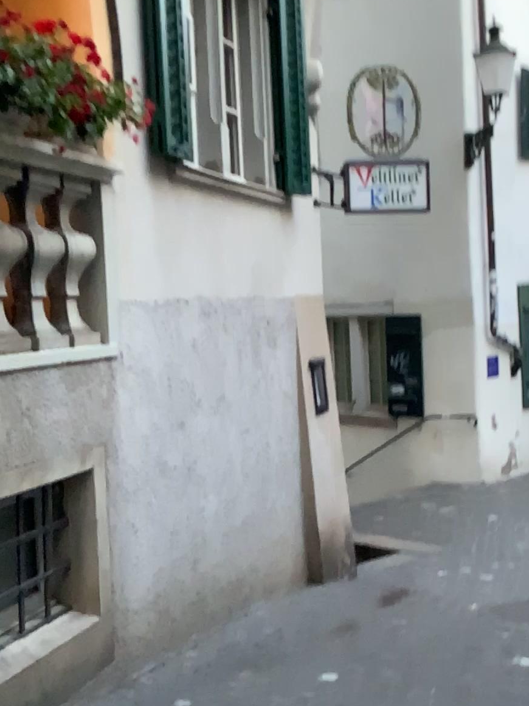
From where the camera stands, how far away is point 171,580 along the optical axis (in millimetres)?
5026

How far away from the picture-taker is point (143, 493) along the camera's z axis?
490 cm

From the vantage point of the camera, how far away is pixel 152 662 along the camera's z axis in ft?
15.8

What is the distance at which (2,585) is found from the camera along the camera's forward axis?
13.1ft

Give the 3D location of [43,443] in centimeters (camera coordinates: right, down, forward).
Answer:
(-92, 38, 411)

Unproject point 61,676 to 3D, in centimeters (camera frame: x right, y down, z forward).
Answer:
(-86, 138, 419)

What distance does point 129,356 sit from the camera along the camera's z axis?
15.9 feet

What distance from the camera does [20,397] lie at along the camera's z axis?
156 inches

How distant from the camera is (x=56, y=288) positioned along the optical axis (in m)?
4.32

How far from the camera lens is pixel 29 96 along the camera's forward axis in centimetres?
373

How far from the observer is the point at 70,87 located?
12.9 ft
